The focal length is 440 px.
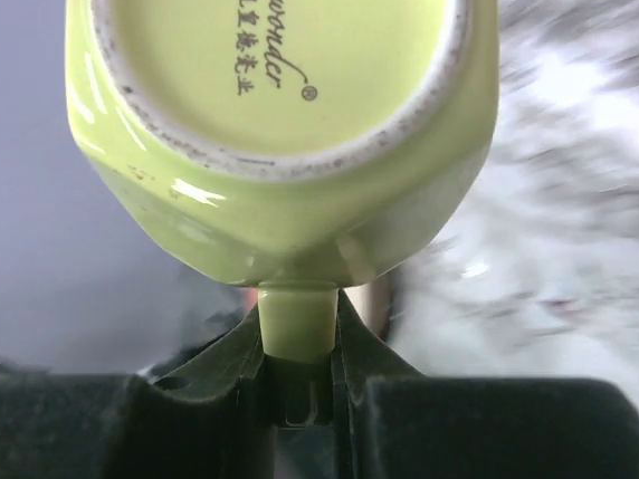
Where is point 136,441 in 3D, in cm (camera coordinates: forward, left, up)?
(3.7, 1.6, -1.7)

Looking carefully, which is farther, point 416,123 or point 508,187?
point 508,187

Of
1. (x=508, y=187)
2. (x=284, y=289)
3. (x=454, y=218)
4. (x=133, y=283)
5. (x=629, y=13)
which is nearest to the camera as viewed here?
(x=284, y=289)

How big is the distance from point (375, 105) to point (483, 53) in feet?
0.077

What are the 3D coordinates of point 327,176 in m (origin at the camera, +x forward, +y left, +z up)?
(0.070, -0.001, 0.010)

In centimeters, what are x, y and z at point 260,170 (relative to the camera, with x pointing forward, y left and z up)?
(6.9, 0.9, 1.1)

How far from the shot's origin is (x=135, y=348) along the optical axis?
815 millimetres

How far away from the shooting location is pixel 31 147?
0.582 metres

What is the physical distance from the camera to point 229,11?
0.246ft

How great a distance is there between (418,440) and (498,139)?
1.143 ft

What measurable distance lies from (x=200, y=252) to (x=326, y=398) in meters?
0.043

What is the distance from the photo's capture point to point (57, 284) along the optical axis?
677 millimetres

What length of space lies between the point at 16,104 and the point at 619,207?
65.7cm

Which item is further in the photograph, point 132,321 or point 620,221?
point 132,321

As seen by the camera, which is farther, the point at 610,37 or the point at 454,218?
the point at 454,218

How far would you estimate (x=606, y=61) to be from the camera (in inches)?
11.08

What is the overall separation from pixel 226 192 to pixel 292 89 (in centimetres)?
2.0

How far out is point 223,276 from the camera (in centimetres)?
9.6

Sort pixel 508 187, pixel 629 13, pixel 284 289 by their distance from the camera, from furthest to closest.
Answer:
pixel 508 187, pixel 629 13, pixel 284 289

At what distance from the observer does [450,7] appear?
74 mm

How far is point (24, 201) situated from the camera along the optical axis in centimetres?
60.3

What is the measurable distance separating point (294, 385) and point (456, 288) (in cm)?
30.0

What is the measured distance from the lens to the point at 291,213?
0.242 feet
